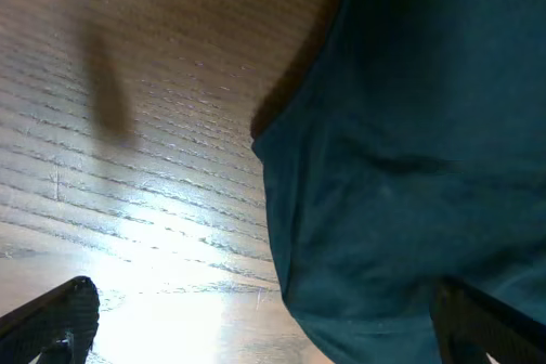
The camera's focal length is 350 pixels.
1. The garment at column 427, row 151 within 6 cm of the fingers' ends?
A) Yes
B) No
B
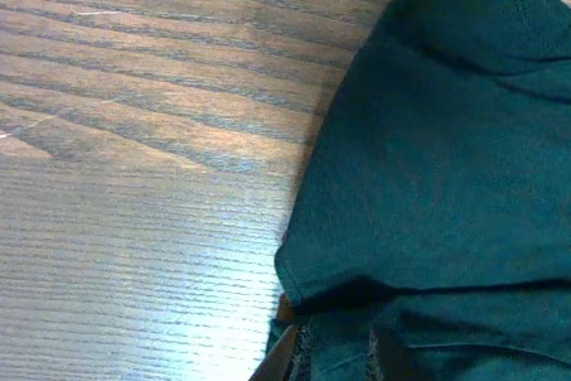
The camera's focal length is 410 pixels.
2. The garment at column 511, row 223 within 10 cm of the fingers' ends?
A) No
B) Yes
A
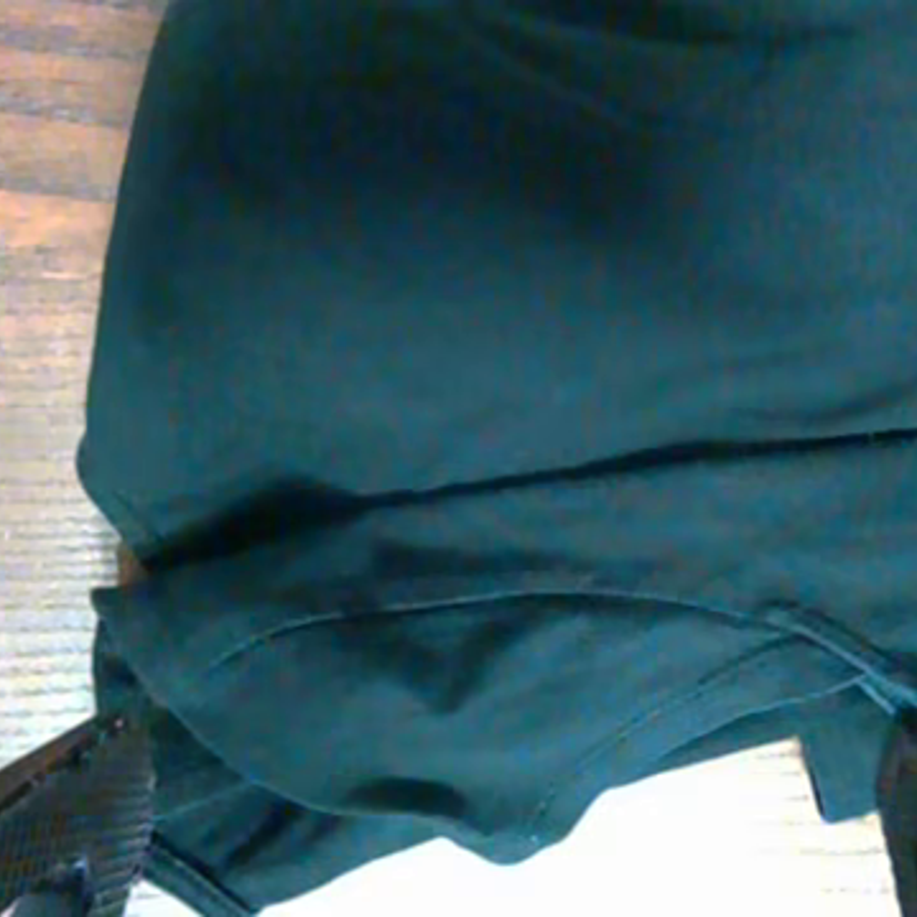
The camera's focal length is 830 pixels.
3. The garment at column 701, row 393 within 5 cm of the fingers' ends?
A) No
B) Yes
A
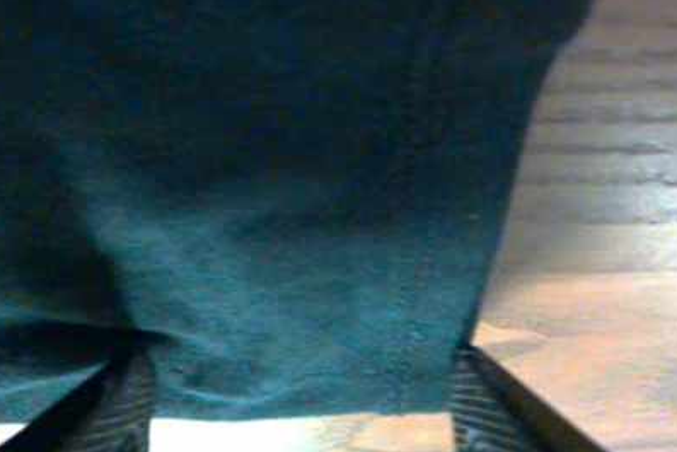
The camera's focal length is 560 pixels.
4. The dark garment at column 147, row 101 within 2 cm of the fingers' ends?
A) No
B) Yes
A
